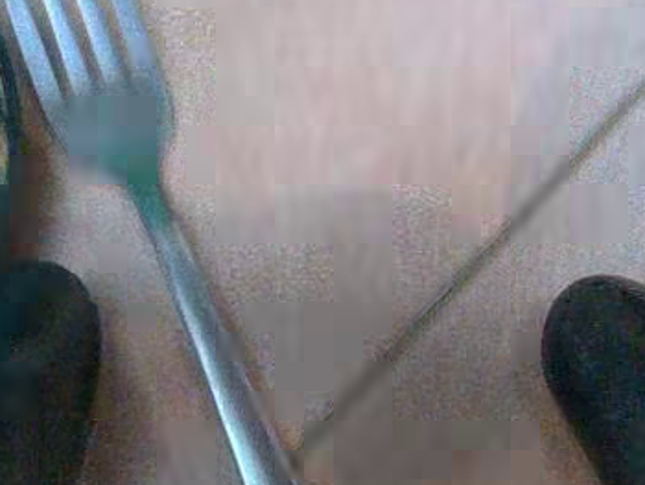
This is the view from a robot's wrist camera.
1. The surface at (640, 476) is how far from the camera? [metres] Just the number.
0.080
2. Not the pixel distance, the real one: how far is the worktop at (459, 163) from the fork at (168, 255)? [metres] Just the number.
0.055
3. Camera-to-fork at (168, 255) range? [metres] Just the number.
0.122
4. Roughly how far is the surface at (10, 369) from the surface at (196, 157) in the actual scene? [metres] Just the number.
0.068
